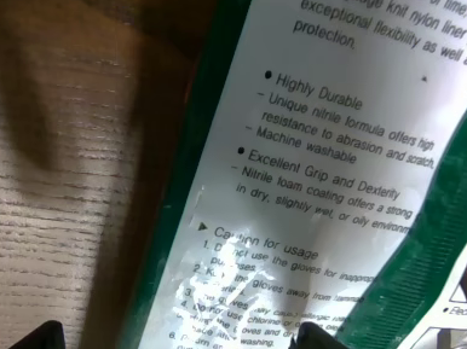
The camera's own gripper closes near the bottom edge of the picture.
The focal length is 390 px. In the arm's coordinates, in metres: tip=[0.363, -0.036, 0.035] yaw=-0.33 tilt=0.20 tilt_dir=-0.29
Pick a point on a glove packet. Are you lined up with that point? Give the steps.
Glove packet: at (203, 306)
Spot straight below the gripper: (160, 299)
Gap right in the image ≈ 0.012 m
Gap up in the image ≈ -0.001 m
Image right, in the arm's axes = (cos(yaw), sin(yaw)) = (cos(-0.33), sin(-0.33)) = (0.946, -0.324)
Image up, in the arm's axes = (-sin(yaw), cos(yaw)) = (0.324, 0.946)
Move = gap right × image right + gap up × image up = 0.012 × (0.946, -0.324) + (-0.001) × (0.324, 0.946) = (0.011, -0.005) m
Goal = tip + move = (0.363, -0.036) + (0.011, -0.005) = (0.374, -0.041) m
Distance to move = √(0.011² + (-0.005)²) = 0.012 m
Lined up (within 0.02 m)? 0.012 < 0.02, so yes
